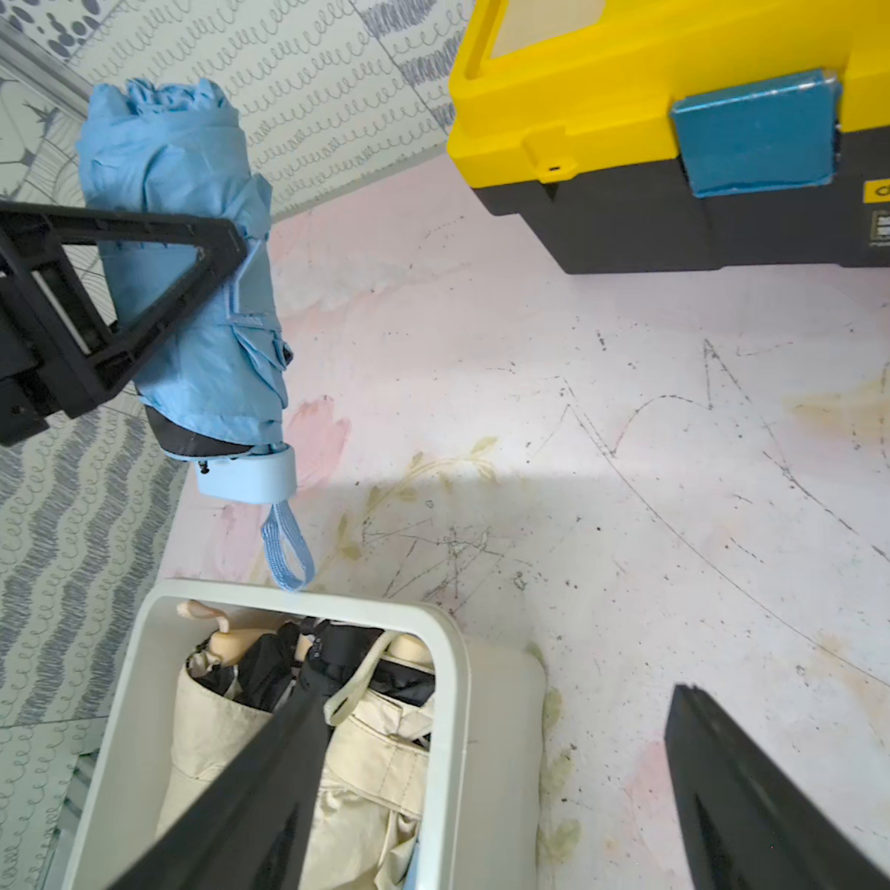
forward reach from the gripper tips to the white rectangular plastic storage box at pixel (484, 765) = 9.0 centimetres
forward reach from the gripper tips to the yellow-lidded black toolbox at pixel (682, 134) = 21.3 centimetres
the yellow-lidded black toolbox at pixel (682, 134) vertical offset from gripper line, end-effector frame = 10.2 centimetres up
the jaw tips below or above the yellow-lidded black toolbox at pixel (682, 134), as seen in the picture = below
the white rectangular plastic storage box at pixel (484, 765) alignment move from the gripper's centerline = 0.4 centimetres left, then 15.8 centimetres down
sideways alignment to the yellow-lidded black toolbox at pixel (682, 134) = 9.0 centimetres right
